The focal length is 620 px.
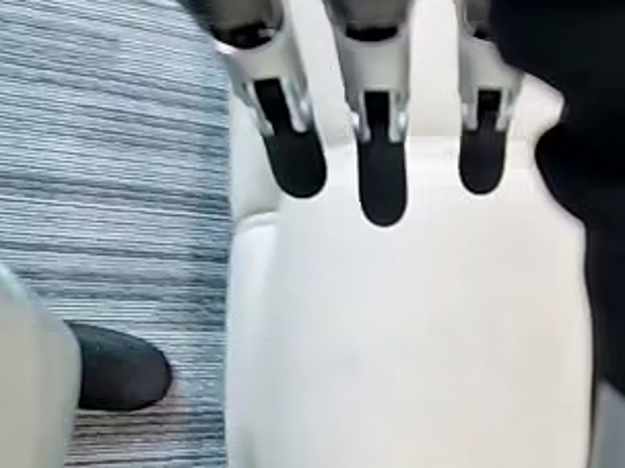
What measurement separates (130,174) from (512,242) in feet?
1.477

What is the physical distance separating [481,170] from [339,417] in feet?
0.505

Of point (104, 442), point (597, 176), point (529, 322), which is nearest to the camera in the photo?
point (597, 176)

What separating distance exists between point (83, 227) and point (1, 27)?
184mm

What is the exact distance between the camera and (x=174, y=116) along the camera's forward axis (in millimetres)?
654

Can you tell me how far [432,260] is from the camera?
26.6 cm

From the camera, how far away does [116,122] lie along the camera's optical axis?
2.107ft

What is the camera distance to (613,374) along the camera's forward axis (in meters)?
0.063

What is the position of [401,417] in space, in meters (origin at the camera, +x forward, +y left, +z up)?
(0.256, -0.037, -0.077)

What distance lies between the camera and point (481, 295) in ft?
0.844

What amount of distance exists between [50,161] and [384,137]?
1.675 feet

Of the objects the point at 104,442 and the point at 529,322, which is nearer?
the point at 529,322

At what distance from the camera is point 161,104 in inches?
25.75

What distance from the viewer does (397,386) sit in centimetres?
26.0

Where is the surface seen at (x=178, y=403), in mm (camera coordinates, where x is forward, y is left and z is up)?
(600, 121, -157)

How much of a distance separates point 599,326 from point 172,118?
62.1 centimetres

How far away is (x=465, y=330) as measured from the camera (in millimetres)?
255

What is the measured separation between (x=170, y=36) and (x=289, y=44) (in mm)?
564

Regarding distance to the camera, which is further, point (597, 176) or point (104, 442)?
point (104, 442)

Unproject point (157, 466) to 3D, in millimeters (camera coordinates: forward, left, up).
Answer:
(583, 137, -210)

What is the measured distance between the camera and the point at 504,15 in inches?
2.45

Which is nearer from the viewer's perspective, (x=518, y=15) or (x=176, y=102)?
(x=518, y=15)

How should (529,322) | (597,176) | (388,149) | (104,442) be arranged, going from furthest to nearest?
(104,442) → (529,322) → (388,149) → (597,176)
